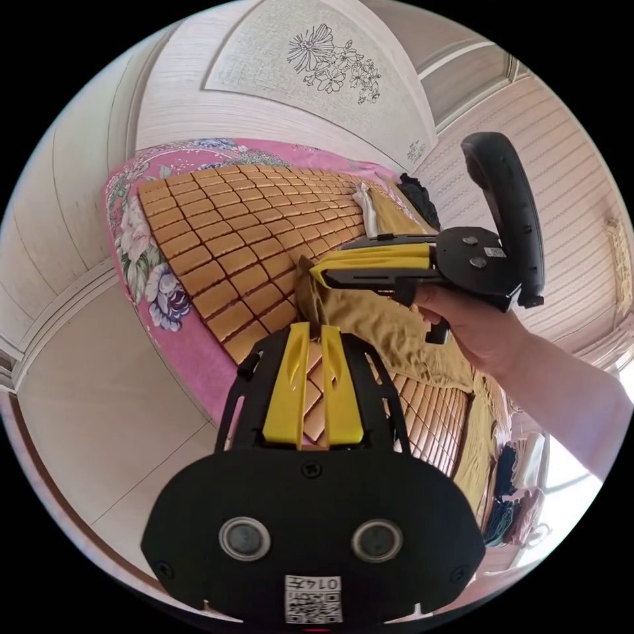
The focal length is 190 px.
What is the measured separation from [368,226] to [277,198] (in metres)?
0.22

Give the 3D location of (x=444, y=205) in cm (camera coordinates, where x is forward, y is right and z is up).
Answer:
(139.0, 124.0, 116.5)

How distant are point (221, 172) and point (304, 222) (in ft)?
0.58

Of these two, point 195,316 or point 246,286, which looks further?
point 246,286

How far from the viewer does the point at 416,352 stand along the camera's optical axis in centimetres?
32.3

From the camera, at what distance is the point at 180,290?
151 millimetres

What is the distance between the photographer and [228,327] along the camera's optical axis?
164 millimetres

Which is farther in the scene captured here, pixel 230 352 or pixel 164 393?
pixel 164 393

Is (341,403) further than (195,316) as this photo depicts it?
No

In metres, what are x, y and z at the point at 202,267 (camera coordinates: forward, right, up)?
(0.167, -0.123, 0.058)

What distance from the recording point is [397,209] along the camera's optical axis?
517mm

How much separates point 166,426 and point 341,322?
75.4 cm

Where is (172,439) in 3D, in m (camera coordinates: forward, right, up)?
(0.476, -0.550, -0.434)

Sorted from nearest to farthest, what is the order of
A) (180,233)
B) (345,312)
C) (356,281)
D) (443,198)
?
(356,281) → (180,233) → (345,312) → (443,198)

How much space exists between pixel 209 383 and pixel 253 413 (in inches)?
4.91

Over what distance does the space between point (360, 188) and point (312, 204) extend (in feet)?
0.88

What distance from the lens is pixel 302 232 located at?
10.66 inches

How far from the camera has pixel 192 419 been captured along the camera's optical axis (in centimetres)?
55.1

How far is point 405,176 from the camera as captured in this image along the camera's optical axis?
46.90 inches

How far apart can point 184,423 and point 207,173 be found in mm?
771

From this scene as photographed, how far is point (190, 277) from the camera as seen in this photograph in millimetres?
157

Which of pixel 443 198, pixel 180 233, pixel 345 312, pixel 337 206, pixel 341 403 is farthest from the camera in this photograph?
pixel 443 198

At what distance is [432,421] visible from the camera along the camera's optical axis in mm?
299
